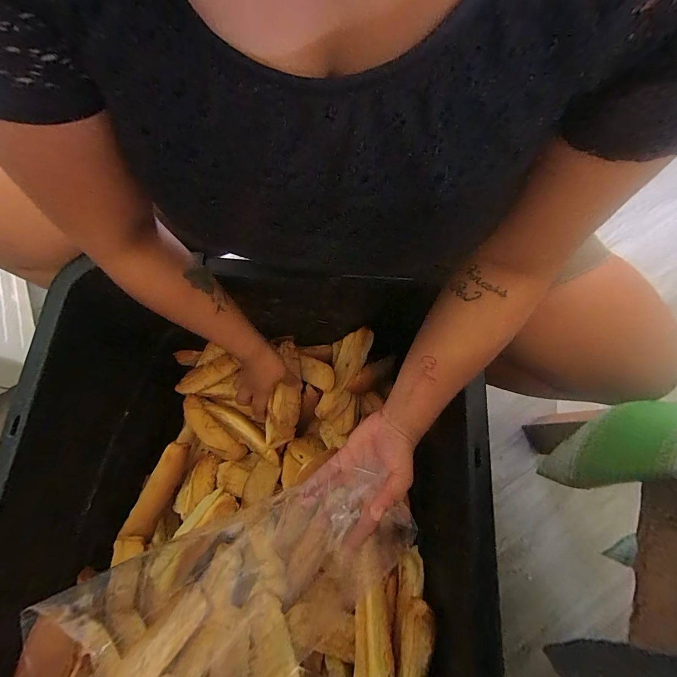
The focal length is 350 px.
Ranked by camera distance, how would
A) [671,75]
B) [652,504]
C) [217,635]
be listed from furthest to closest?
[217,635]
[652,504]
[671,75]

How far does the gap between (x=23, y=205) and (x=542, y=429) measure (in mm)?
802

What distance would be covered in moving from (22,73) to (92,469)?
0.447 m

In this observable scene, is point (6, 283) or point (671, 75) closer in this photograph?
point (671, 75)

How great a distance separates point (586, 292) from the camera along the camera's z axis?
444 millimetres

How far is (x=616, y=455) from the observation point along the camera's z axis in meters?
0.313

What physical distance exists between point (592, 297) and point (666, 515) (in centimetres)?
25.3

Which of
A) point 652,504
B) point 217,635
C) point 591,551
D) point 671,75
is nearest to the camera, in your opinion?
point 671,75

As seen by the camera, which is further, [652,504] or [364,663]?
[364,663]

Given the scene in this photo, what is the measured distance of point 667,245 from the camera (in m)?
0.844

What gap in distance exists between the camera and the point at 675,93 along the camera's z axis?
156 millimetres

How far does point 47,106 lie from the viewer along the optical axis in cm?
17.0

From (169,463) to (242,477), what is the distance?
0.348ft

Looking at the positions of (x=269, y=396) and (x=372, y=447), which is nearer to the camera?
(x=372, y=447)

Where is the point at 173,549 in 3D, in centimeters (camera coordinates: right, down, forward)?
(-21.5, 27.1, 45.1)

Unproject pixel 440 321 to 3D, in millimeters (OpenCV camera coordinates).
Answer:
(95, -16, 338)

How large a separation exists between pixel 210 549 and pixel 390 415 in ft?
1.020

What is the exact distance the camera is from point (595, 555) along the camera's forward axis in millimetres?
642

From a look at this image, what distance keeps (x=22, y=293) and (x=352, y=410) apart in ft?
2.368

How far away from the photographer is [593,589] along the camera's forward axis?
619mm

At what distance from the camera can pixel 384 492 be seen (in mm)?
328

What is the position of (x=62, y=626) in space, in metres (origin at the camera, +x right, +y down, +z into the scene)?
(-0.304, 0.315, 0.379)

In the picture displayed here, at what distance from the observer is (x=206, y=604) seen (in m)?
0.427
